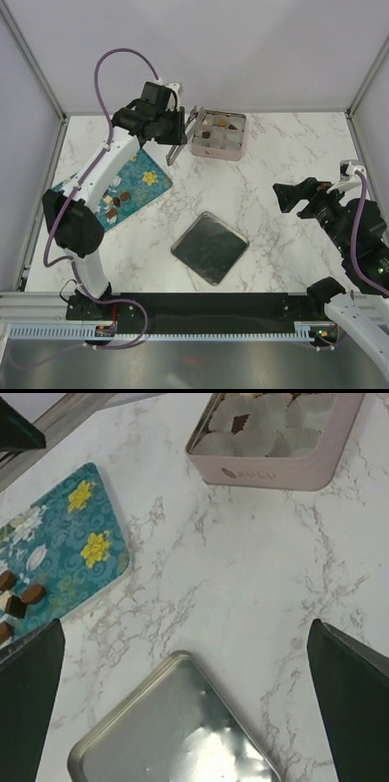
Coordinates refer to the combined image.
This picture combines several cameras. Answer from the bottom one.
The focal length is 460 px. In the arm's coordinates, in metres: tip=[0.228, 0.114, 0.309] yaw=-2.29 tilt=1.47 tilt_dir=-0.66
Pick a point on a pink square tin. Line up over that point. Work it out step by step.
Pink square tin: at (267, 477)
Going straight down, the gripper lands at: (363, 776)
Offset right in the image ≈ -0.037 m
Offset up in the image ≈ 0.328 m
Image right, in the arm's axes = (cos(yaw), sin(yaw)) = (cos(-2.29), sin(-2.29)) = (-0.659, -0.752)
Image up, in the arm's axes = (-sin(yaw), cos(yaw)) = (0.752, -0.659)
Move = offset right * image right + offset up * image up = -0.037 * (-0.659, -0.752) + 0.328 * (0.752, -0.659) = (0.271, -0.188) m
Target = tip + move = (0.228, 0.114) + (0.271, -0.188) = (0.499, -0.074) m
Length of the move = sqrt(0.271^2 + (-0.188)^2) = 0.330 m
Lined up already (within 0.02 m)? 0.330 >= 0.02, so no
